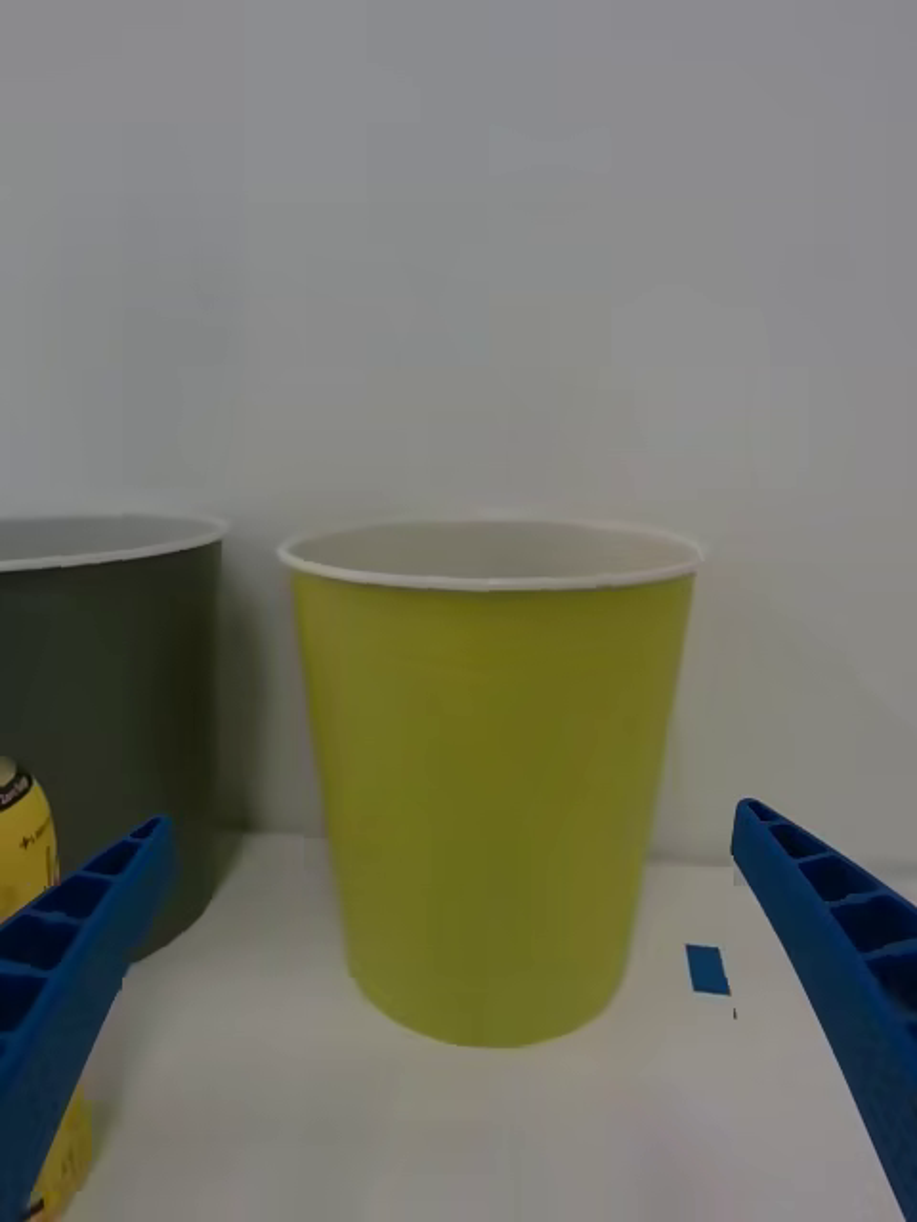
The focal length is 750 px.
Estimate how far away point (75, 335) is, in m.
0.461
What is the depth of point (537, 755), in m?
0.303
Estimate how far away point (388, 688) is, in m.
0.301
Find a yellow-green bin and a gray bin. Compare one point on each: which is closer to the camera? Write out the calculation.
Yellow-green bin: at (495, 785), depth: about 30.7 cm
Gray bin: at (106, 707), depth: about 35.7 cm
Comparison: 30.7 < 35.7
Closer to the camera: yellow-green bin
